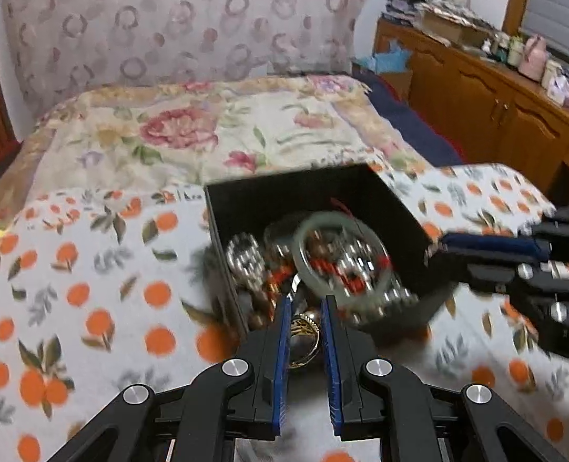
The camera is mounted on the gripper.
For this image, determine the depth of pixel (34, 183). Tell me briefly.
In camera coordinates, pixel (34, 183) has a depth of 64.1 centimetres.
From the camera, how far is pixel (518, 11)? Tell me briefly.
The distance from the camera to pixel (518, 11) is 118.4 centimetres.
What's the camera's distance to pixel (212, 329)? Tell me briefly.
The distance between the lens and pixel (212, 329) is 20.2 centimetres.
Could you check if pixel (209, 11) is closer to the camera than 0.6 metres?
Nope.
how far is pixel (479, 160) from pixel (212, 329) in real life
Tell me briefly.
The vector from pixel (212, 329) to pixel (479, 160) has a length of 160.3 centimetres.
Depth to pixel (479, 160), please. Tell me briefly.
The camera is separated from pixel (479, 160) by 137.3 centimetres.
